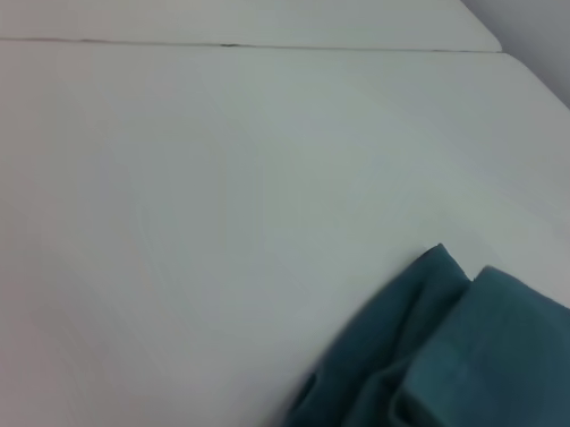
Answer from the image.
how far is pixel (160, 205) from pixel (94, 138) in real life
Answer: Around 4.6 centimetres.
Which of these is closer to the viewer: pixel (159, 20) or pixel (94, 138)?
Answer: Pixel (94, 138) sits closer.
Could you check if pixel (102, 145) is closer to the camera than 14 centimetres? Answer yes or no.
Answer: no
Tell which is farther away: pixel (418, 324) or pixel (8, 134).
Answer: Pixel (418, 324) is the farther one.
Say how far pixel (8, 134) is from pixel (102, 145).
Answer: It comes to 4.4 centimetres.
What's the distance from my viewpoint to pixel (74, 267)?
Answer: About 27.5 centimetres.
